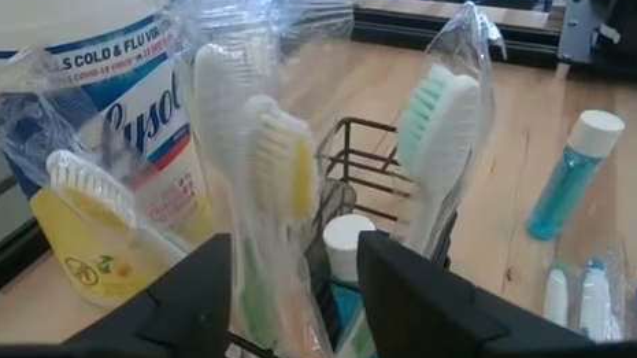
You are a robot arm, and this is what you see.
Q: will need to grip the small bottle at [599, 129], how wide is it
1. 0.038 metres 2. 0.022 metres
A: 2.
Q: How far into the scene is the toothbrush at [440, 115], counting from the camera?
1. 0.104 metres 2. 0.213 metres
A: 1.
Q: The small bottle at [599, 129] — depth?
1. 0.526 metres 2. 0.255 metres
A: 2.
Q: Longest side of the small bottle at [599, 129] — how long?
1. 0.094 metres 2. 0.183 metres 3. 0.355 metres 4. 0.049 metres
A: 1.
